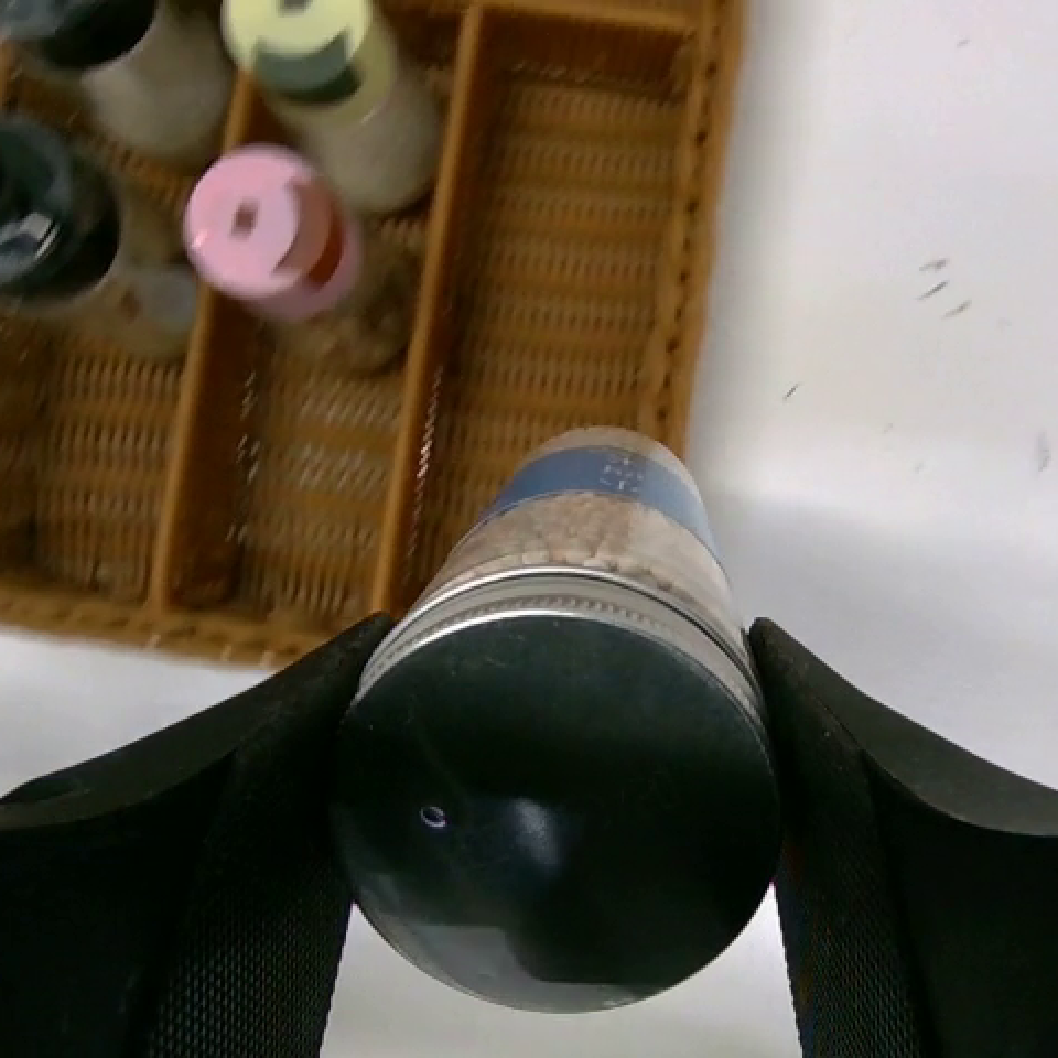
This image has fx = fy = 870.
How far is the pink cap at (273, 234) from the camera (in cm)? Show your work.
True size ≈ 4.9 cm
Endpoints: (218, 290), (326, 182)
Apparent size = √((326 - 218)² + (290 - 182)²) = 153 px
Distance from the camera = focal length × true size / apparent size = 870 × 4.9 / 153 = 27.9 cm
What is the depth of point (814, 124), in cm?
39.1
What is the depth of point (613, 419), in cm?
38.4
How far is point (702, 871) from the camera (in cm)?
10.5
